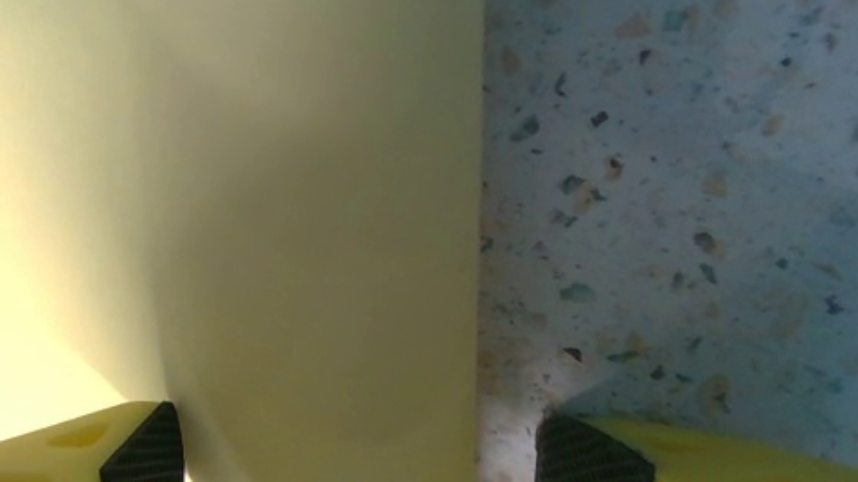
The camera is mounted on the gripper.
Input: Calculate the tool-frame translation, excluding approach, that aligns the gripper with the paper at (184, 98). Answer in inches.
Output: Left by 0.9 inches; up by 1.8 inches
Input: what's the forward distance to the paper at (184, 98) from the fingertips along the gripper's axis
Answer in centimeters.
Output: Around 0.7 centimeters
